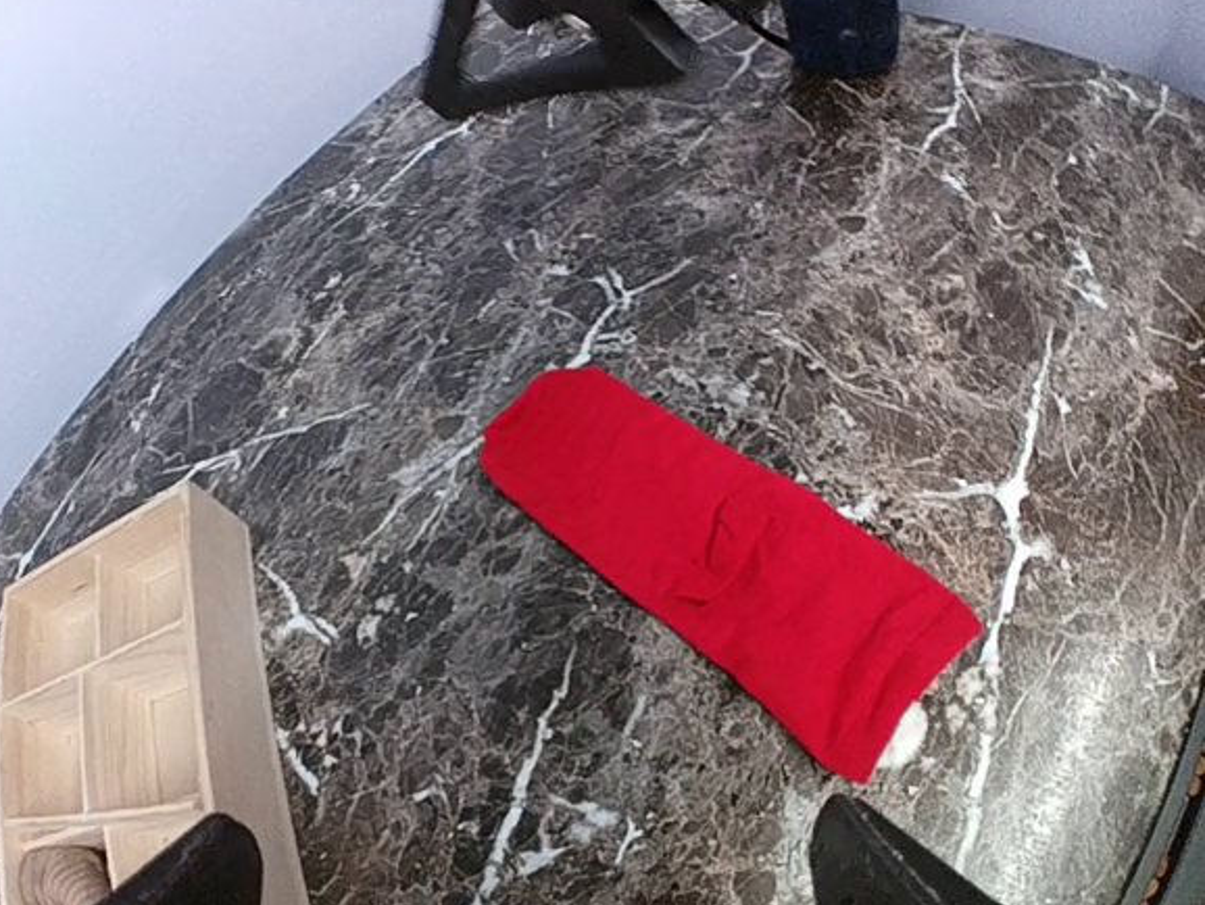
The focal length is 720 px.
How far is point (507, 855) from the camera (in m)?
0.250
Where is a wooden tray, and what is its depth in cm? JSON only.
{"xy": [132, 693], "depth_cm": 32.1}
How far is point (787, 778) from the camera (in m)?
0.233
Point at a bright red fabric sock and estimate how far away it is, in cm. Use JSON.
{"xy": [799, 603], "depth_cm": 25.4}
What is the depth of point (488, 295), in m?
0.407
